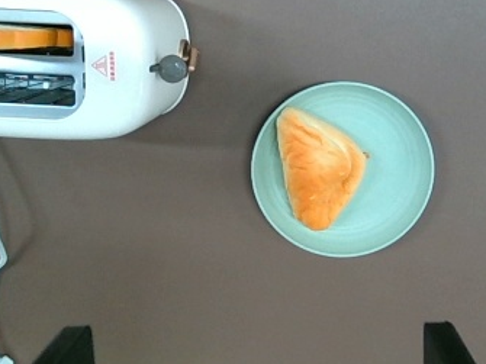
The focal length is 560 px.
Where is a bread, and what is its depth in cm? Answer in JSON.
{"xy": [324, 163], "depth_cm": 58.7}
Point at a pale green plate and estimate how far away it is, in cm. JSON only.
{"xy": [388, 205], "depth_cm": 63.4}
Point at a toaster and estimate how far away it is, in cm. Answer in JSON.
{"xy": [121, 67], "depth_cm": 45.5}
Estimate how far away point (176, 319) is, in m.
0.676
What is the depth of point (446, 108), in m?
0.616
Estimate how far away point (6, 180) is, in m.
0.646
